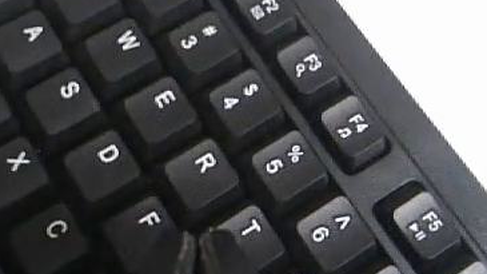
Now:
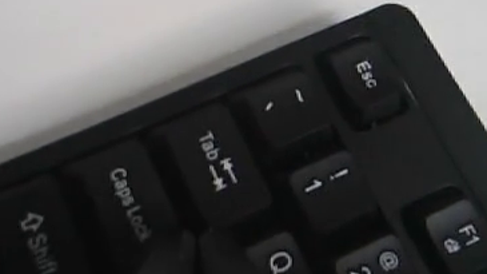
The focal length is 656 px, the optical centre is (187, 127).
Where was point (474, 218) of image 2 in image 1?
out of view
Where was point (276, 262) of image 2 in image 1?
out of view
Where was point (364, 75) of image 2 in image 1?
out of view
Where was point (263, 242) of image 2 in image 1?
out of view
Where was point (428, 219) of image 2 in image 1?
out of view
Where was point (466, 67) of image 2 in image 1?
out of view
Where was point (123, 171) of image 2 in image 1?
out of view
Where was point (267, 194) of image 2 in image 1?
out of view
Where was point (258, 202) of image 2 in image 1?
out of view
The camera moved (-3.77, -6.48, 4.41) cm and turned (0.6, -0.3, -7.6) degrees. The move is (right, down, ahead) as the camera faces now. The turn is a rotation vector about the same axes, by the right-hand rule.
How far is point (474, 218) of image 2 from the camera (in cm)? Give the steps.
In image 1: out of view, so can't triangulate
Depth: about 13.4 cm
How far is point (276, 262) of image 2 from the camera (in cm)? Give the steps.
In image 1: out of view, so can't triangulate
Depth: about 12.8 cm
